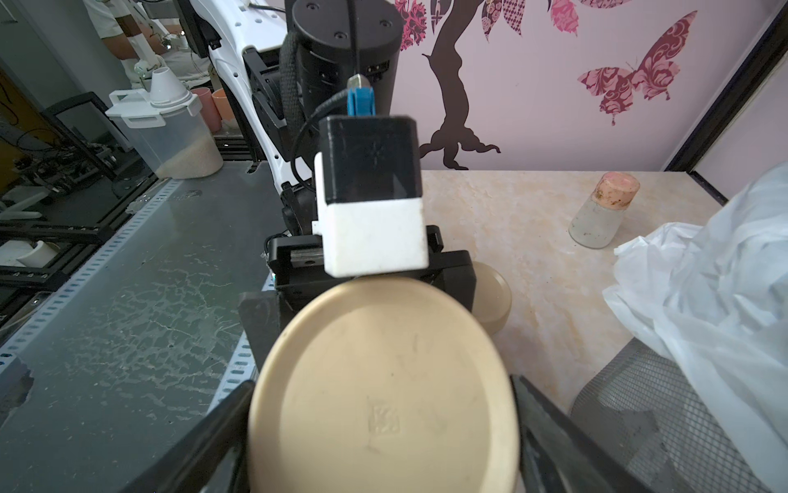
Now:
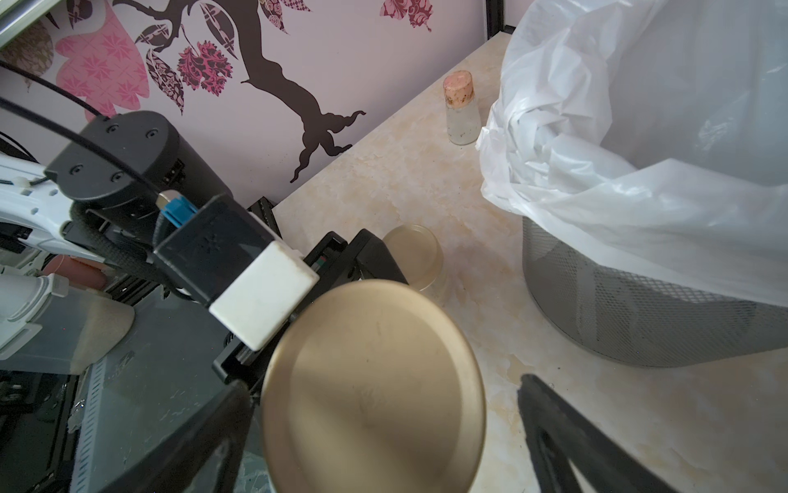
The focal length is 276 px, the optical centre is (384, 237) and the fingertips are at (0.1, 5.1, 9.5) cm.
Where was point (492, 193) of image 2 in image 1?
[624, 303]
